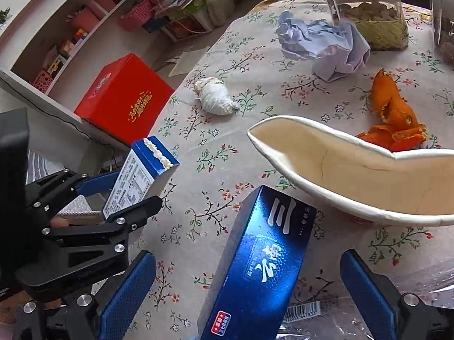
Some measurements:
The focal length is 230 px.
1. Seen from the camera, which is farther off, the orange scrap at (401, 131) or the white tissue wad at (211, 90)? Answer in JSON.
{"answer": "white tissue wad"}
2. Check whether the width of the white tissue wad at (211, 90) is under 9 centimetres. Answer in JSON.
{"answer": true}
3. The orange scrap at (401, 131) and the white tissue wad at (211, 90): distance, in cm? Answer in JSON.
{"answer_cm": 21.1}
